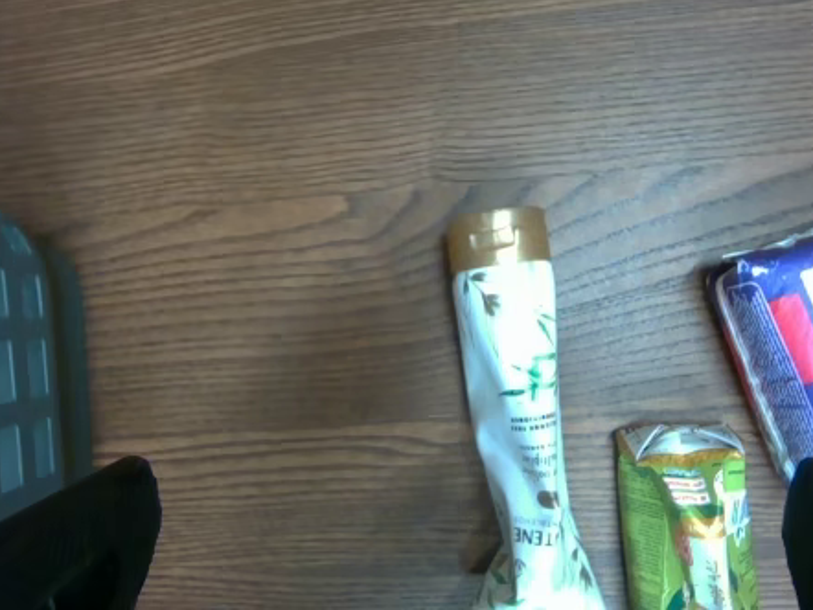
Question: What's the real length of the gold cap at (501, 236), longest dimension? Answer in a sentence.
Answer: I'd guess 1.8 in.

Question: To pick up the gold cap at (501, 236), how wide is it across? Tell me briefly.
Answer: roughly 1.0 in

